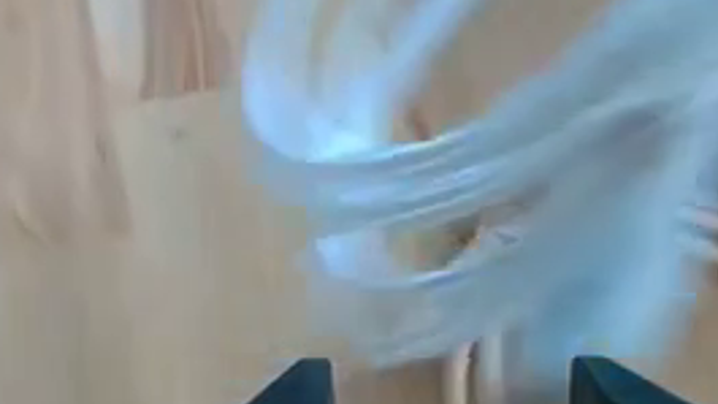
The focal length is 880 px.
Camera distance of the spot at column 104, row 340? -> 25.8 centimetres.
Check: the spot at column 619, row 93 nearer than 30 centimetres to camera? -> Yes.
Please determine whether the spot at column 128, row 17 is closer to the camera than the spot at column 226, row 340. -> No.
Compare the depth of the spot at column 234, row 126 and the spot at column 115, row 340; which is closer to the camera? -> The spot at column 115, row 340.
The spot at column 115, row 340 and the spot at column 104, row 340: distance? -> 0.3 centimetres.
Could you tell me how far apart the spot at column 226, row 340 and the spot at column 619, row 93 really are? -> 16.3 centimetres.
